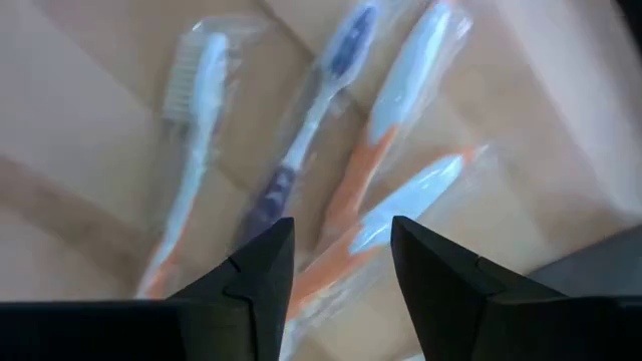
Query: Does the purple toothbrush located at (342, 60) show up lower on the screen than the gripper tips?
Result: Nope
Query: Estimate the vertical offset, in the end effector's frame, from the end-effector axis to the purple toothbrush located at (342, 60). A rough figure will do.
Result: Up: 5 cm
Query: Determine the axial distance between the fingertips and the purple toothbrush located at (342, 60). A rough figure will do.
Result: 3 cm
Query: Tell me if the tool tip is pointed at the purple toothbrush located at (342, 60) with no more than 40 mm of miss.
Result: Nope
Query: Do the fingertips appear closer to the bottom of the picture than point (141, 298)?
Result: Nope
